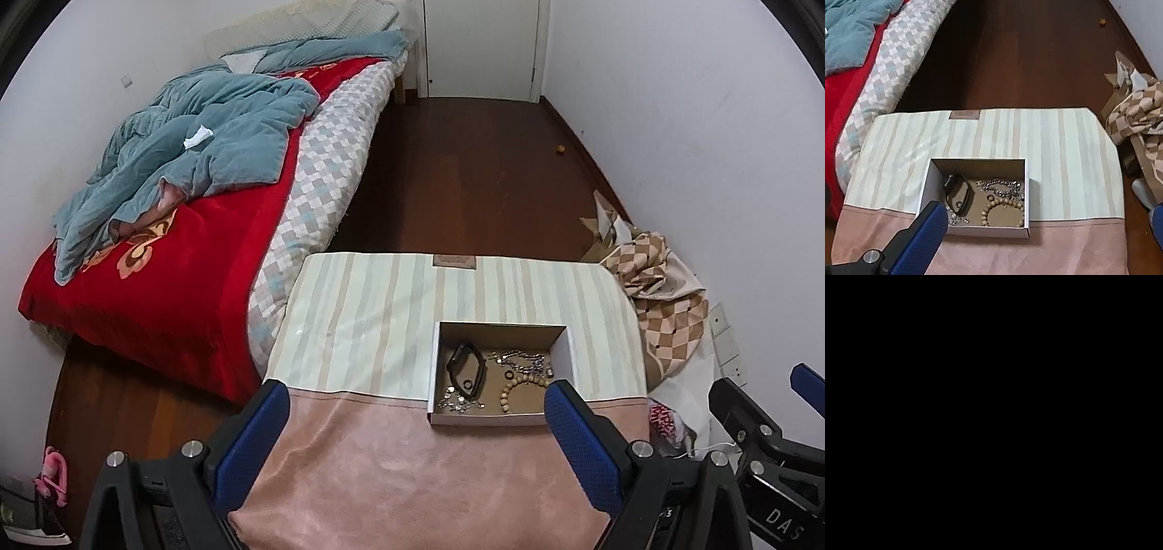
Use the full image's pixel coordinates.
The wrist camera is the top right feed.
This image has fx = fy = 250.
* **farther from viewpoint the spot at pixel (995, 5) vs the spot at pixel (945, 160):** the spot at pixel (995, 5)
* **measured depth of the spot at pixel (1013, 202):** 16.7 in
* **Euclidean the spot at pixel (896, 89)–the spot at pixel (1111, 172):** 24.8 in
* **true distance the spot at pixel (945, 160) to the spot at pixel (904, 122):** 8.8 in
